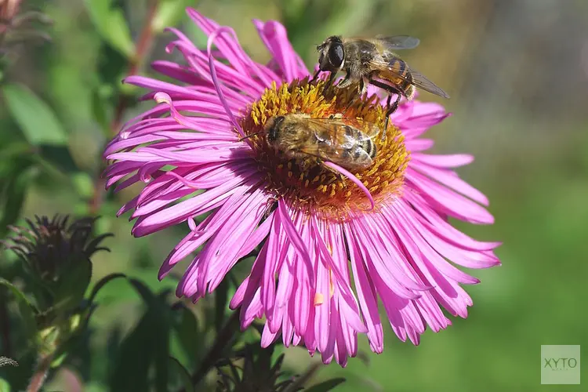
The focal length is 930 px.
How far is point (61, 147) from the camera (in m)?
0.137
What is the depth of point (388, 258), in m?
0.107
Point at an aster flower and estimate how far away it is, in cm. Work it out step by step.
Position in the image: (296, 200)
Endpoints: (127, 81), (469, 303)
Apparent size = √((469 − 127)² + (303 − 81)²) = 408 px
True size ≈ 4.7 cm
Distance = focal length × true size ÷ apparent size = 930 × 4.7 ÷ 408 = 10.7 cm
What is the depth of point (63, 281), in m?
0.098
